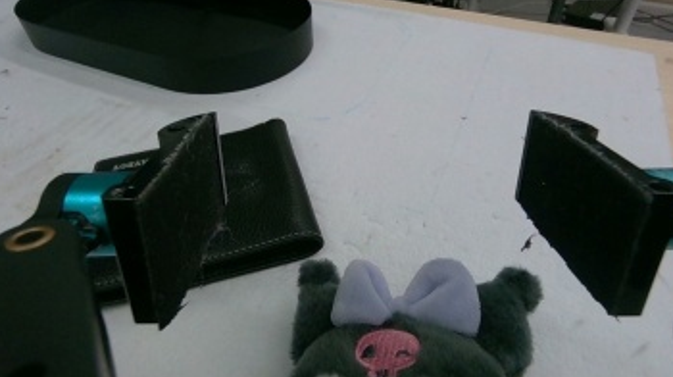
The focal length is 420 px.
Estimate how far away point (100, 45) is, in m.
0.326
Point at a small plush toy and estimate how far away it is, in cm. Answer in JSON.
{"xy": [439, 339], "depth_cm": 12.5}
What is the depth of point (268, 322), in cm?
17.7
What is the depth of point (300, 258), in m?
0.201
